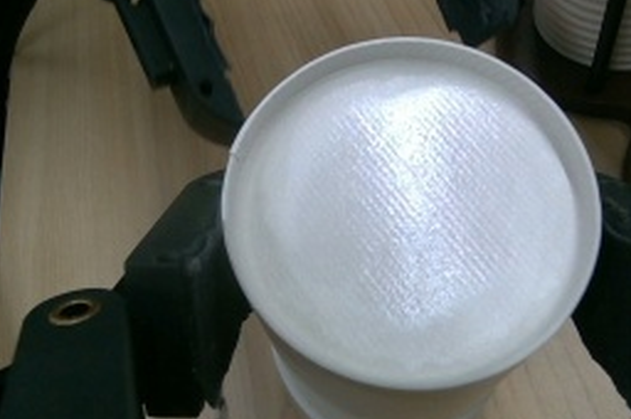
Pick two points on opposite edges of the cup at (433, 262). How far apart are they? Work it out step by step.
True size ≈ 5.2 cm
Edges: (266, 99), (529, 355)
Apparent size = √((529 − 266)² + (355 − 99)²) = 367 px
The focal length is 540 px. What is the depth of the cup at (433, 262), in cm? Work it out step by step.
Depth = focal length × true size / apparent size = 540 × 5.2 / 367 = 7.7 cm
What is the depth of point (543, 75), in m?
0.24
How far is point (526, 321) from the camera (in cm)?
7.1
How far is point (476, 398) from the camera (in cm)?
8.0
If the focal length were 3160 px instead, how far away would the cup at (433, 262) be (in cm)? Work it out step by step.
Depth = focal length × true size / apparent size = 3160 × 5.2 / 367 = 44.8 cm
